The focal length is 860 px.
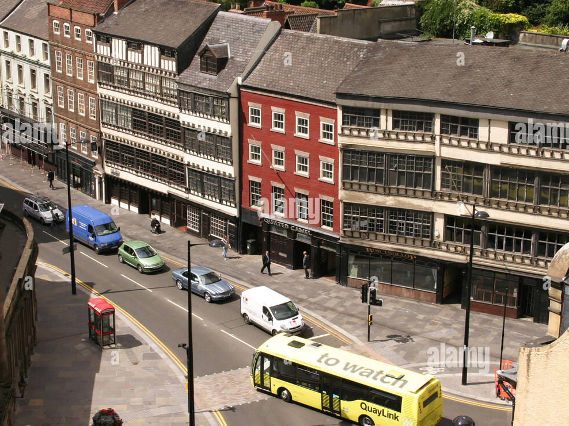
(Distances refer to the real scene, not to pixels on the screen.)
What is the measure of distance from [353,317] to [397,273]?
15.7 ft

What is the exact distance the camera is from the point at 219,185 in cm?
5956

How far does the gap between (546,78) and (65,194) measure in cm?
4130

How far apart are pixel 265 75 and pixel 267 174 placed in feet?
21.0

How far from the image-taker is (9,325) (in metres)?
35.3

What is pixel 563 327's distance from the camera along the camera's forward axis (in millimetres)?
23482

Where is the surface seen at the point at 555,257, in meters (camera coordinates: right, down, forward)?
(7.66, 1.27, 24.19)

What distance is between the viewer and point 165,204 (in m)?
66.1

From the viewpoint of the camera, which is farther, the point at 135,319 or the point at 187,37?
the point at 187,37

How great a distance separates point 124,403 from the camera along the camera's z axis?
38.9 m

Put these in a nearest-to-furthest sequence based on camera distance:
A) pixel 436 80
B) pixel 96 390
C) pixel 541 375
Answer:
pixel 541 375 < pixel 96 390 < pixel 436 80

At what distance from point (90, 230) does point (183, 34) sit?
50.1ft

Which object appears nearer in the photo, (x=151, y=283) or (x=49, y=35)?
(x=151, y=283)

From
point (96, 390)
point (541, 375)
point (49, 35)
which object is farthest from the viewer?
point (49, 35)

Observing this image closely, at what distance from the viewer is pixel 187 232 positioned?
210 feet

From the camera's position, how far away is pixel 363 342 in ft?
150

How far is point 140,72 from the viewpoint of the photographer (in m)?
63.7

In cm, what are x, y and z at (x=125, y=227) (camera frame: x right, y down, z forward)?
(-1208, 109, 6511)

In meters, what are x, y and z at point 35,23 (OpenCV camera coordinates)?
(-22.50, -17.20, 78.28)

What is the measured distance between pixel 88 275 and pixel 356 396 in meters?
25.1

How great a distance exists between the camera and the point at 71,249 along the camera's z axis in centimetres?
5099

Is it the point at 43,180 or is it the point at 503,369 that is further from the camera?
the point at 43,180

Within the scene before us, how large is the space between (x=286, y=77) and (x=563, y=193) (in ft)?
61.6
